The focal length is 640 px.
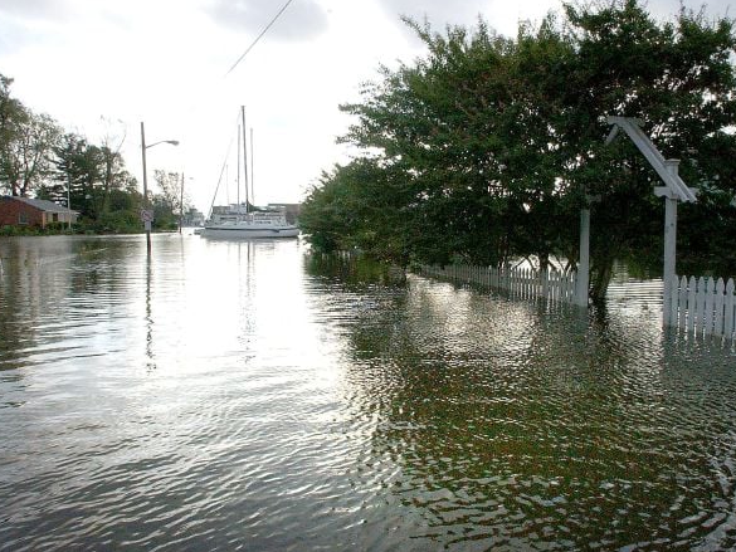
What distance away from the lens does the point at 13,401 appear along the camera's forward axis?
644 centimetres

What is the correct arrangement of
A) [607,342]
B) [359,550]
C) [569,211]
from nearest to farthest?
[359,550], [607,342], [569,211]

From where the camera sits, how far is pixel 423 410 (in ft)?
19.5

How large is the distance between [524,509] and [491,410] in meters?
2.04

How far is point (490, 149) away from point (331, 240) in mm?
24462

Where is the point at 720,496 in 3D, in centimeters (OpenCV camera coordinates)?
(225, 140, 400)

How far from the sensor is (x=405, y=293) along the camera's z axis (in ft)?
54.2

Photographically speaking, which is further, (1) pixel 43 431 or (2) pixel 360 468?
(1) pixel 43 431

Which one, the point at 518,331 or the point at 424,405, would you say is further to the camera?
the point at 518,331

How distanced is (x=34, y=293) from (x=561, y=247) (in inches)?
508

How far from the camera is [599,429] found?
5308mm

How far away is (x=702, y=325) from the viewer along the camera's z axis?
9857 millimetres

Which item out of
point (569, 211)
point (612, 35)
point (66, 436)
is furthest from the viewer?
point (569, 211)

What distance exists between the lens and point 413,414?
19.2ft

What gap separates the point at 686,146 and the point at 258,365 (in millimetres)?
9740

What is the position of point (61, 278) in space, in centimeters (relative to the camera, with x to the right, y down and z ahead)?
(-934, 7, 2014)

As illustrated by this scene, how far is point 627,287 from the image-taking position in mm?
17913

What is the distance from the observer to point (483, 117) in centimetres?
1334

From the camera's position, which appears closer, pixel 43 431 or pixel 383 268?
pixel 43 431

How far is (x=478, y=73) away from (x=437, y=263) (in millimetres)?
7644

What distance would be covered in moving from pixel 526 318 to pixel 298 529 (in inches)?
348

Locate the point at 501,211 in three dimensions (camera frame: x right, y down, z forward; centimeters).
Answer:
(289, -139, 1373)

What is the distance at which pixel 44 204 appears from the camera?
81.5 meters
